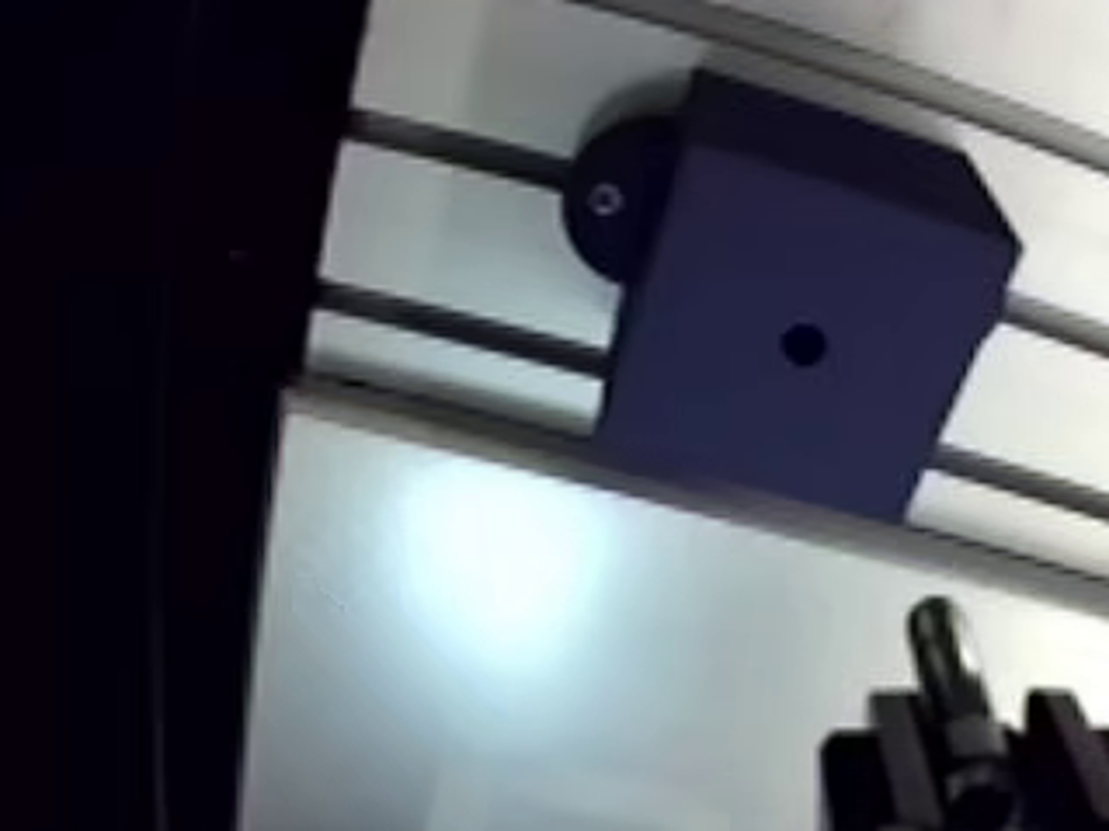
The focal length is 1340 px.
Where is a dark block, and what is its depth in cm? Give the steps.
Pixel: (815, 300)
Endpoints: (646, 262), (969, 361)
Span in the image = √((969 - 646)² + (361 - 262)²) = 338 px
Physical span ≈ 7.3 cm
Depth = focal length × physical span / span in the image = 1340 × 7.3 / 338 = 28.9 cm
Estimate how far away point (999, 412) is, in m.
0.373
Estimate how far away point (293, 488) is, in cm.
36.6
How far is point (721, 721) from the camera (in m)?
0.427
